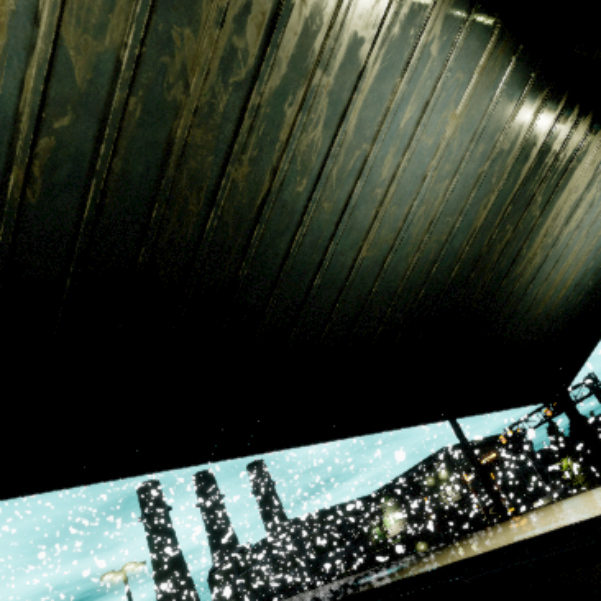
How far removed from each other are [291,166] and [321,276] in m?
1.34

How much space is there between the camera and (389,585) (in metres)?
3.79

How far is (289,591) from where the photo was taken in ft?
221

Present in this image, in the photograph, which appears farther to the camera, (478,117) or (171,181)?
(478,117)

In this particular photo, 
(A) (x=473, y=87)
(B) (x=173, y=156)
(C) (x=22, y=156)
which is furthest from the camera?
(A) (x=473, y=87)

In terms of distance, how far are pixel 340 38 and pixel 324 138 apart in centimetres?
80

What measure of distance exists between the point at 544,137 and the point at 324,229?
352 cm

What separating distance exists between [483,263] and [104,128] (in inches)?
214

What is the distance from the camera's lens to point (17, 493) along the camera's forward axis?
16.0 feet

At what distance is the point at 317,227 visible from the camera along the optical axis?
526 cm

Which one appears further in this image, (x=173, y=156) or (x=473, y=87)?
(x=473, y=87)

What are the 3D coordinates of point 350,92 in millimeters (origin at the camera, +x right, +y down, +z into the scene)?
(465, -1818, 4671)

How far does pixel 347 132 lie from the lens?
4868mm

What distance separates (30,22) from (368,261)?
12.3 ft

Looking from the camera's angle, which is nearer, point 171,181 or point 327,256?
point 171,181

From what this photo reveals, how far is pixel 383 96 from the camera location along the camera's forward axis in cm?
489

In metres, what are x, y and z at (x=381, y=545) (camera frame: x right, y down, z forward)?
(12.30, 36.32, 75.39)

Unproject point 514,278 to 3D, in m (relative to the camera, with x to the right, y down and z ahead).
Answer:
(3.48, -0.36, 8.18)

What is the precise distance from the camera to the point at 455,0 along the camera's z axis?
479cm

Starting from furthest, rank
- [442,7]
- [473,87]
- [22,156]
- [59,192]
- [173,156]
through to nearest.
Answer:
[473,87], [442,7], [173,156], [59,192], [22,156]

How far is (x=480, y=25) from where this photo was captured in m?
5.10

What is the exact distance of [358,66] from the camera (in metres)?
4.58

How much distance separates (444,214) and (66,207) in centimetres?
418
